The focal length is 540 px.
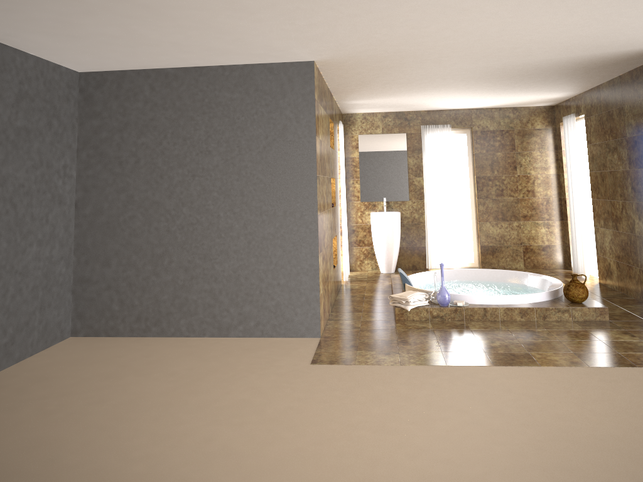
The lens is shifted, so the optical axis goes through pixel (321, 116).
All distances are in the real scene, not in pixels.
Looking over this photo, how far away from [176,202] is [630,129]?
490 centimetres

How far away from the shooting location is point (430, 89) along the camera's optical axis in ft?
22.4

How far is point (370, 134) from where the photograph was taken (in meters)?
8.78

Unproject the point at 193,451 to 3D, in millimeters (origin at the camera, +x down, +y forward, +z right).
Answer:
(1710, 2766, -651)

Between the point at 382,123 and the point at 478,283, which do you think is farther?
the point at 382,123

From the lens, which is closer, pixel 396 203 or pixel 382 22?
pixel 382 22

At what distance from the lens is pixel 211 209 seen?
16.5ft

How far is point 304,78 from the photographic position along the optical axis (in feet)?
16.7

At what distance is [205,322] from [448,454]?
2.80m

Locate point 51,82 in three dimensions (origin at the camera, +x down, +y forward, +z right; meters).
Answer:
(-0.30, 4.88, -2.43)

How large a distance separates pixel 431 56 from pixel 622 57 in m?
1.93

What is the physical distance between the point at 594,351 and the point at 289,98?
3257 millimetres

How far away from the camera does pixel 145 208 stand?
5.10m

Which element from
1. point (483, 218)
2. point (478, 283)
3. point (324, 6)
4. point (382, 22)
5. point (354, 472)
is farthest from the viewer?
point (483, 218)

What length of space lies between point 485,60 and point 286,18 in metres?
2.36

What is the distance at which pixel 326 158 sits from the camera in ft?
19.3

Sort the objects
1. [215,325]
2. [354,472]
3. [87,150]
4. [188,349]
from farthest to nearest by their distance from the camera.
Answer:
[87,150] > [215,325] > [188,349] > [354,472]

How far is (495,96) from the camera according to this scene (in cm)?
754

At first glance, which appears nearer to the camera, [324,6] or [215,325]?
[324,6]

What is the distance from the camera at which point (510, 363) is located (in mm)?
3978

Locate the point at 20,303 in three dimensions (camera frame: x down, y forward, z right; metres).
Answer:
(1.50, 4.35, -2.41)

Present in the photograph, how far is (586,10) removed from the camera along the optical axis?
12.5ft

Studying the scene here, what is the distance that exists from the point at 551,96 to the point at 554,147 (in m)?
1.16
